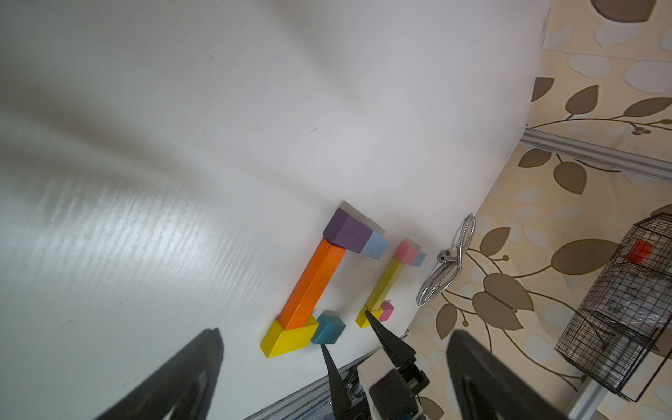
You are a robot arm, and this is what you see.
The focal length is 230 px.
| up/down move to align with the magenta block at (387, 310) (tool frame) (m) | 0.272 down |
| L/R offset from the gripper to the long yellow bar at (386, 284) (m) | 0.081 right |
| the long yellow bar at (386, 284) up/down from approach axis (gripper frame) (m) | 0.182 down |
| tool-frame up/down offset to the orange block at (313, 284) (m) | 0.074 down |
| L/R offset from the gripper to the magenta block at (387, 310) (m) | 0.098 right |
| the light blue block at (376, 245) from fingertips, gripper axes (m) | 0.050 right, then 0.077 down, then 0.173 forward |
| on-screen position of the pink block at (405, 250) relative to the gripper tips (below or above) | above |
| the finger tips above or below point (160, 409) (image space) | above |
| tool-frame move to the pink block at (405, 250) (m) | 0.112 right, then 0.138 down, then 0.245 forward |
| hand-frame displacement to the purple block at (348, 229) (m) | 0.012 right, then 0.028 down, then 0.129 forward |
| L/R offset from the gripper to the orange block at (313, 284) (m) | 0.021 left |
